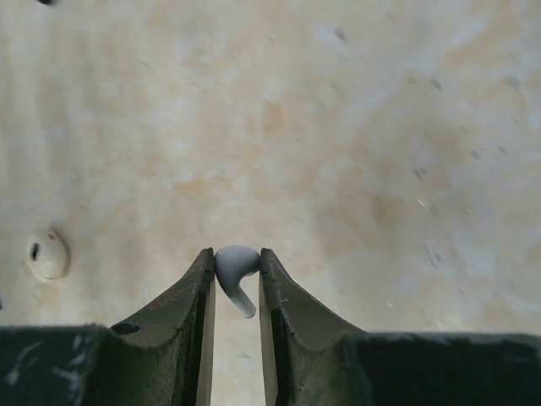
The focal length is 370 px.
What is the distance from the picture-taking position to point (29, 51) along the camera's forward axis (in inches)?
14.57

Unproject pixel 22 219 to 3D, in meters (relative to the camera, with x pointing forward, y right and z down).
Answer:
(0.397, -0.283, 0.019)

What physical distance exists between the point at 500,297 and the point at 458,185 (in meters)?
0.052

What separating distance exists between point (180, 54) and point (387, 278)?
201 mm

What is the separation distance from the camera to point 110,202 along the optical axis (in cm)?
30.9

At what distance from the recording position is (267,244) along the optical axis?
8.94 inches

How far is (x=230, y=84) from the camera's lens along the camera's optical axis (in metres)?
0.235

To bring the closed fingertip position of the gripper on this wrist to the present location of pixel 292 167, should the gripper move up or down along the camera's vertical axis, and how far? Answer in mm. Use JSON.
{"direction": "up", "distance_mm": 42}

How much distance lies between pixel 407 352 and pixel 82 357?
29 millimetres

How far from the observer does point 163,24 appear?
263 mm

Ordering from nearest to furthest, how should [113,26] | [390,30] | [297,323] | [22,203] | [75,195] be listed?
1. [297,323]
2. [390,30]
3. [113,26]
4. [75,195]
5. [22,203]

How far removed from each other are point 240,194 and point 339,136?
0.074m

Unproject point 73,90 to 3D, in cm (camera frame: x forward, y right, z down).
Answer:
(32.9, -18.3, -10.4)

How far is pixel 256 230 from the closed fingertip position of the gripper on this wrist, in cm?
8.3

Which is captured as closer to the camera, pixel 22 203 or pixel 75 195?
pixel 75 195

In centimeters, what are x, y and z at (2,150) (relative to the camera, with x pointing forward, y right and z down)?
(41.7, -32.2, -6.3)

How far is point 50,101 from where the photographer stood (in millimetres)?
353

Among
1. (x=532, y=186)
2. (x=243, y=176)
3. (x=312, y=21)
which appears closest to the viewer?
(x=532, y=186)

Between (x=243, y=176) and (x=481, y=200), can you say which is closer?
(x=481, y=200)

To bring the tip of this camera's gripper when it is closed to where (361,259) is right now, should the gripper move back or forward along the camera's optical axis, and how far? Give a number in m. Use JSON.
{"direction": "forward", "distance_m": 0.048}

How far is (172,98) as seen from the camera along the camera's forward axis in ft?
0.862

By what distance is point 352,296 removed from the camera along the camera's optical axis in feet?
0.658

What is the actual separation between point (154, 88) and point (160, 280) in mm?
148

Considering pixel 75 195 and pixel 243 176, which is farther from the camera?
pixel 75 195

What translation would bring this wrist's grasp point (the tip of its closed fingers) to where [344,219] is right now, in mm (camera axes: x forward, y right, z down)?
(52, 52, -13)

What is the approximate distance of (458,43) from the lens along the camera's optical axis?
0.550 ft
